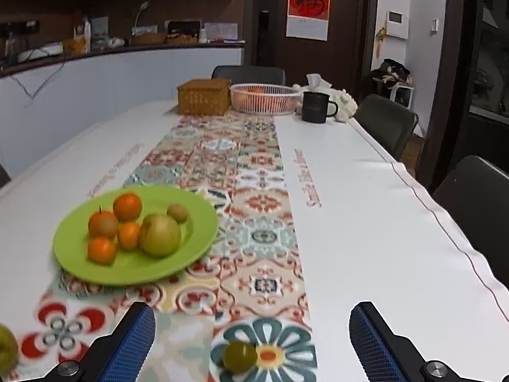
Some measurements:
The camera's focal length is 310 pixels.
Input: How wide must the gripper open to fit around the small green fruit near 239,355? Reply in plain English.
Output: That'd be about 2.8 cm.
